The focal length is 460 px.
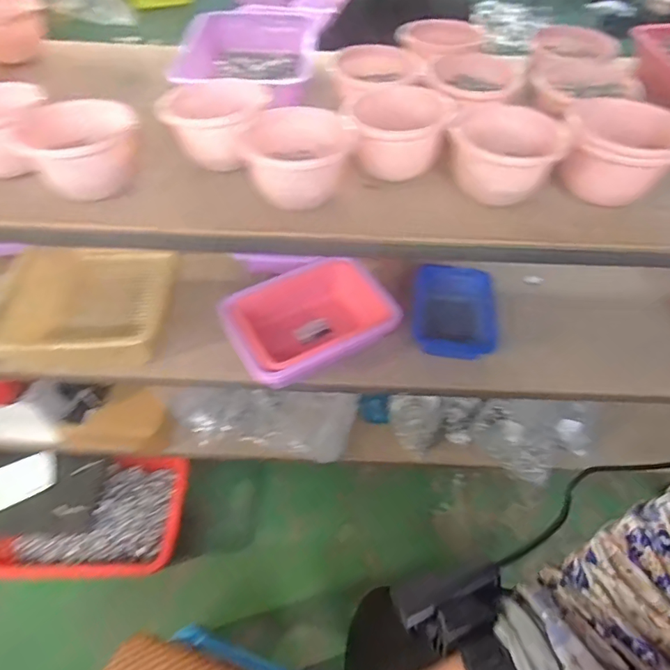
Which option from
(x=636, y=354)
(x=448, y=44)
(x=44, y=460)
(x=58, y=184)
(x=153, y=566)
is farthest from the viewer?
(x=44, y=460)

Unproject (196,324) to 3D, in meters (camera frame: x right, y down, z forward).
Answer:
(-0.312, -0.024, 1.023)

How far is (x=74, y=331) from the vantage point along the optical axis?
3.148ft

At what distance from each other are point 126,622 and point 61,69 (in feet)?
4.220

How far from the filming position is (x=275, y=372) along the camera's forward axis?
2.641ft

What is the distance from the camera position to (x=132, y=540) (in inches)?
46.21

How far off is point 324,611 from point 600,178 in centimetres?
120.5

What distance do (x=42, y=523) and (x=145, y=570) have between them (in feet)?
1.052

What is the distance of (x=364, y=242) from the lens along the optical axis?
0.618 meters

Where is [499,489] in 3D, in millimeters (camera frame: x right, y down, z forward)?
(495, 468, 1374)

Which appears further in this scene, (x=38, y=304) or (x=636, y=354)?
(x=636, y=354)

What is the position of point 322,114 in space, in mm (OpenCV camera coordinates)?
(-18, -305, 629)

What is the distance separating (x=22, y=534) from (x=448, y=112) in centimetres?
135.4

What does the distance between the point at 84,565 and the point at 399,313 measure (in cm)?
100.6

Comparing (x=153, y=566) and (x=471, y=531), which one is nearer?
(x=153, y=566)

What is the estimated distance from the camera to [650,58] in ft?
2.831

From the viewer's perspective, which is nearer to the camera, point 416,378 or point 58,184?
point 58,184

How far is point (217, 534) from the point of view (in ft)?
4.141

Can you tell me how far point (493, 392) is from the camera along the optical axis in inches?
35.31

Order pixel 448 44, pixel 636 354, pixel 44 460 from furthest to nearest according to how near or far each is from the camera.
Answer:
pixel 44 460
pixel 636 354
pixel 448 44

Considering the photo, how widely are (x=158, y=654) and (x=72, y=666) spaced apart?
21.41 inches

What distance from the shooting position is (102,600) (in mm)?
1117

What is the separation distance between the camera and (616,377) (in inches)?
40.88
